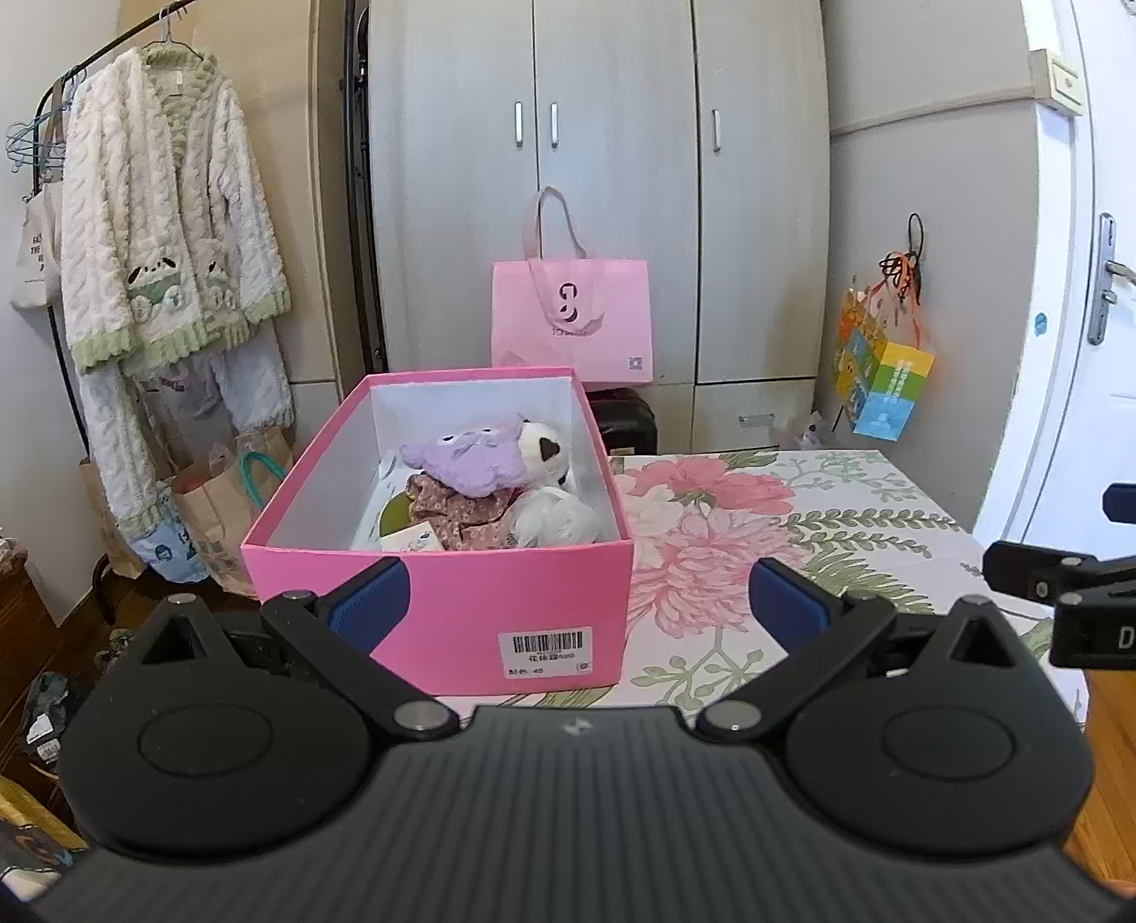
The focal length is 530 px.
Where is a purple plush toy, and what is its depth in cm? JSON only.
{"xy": [475, 463], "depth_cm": 36.2}
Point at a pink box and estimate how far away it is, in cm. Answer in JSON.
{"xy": [471, 601], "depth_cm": 24.6}
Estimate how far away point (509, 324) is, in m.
1.00
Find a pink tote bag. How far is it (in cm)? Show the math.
Location: (581, 312)
Edges: (493, 287), (648, 287)
Size in the image = 648 - 493 = 155 px
Actual size ≈ 30.7 cm
Distance = focal length × actual size / size in the image = 530 × 30.7 / 155 = 105.0 cm
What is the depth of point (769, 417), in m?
1.28
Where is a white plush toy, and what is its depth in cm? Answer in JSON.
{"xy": [542, 450], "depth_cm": 44.2}
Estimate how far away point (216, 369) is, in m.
1.03
